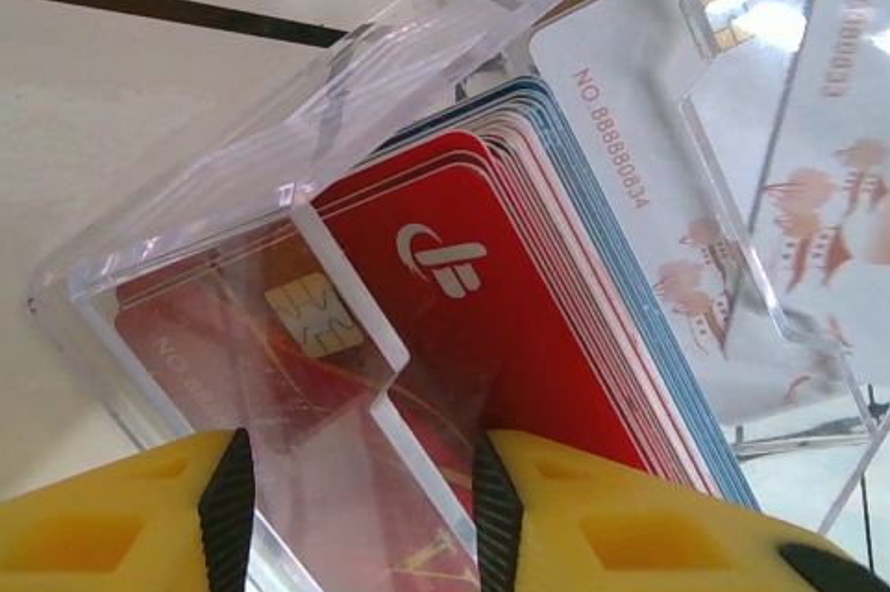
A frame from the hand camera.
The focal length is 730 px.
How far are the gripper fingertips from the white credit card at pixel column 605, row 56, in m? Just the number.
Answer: 0.068
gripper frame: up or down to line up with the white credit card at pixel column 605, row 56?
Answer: up
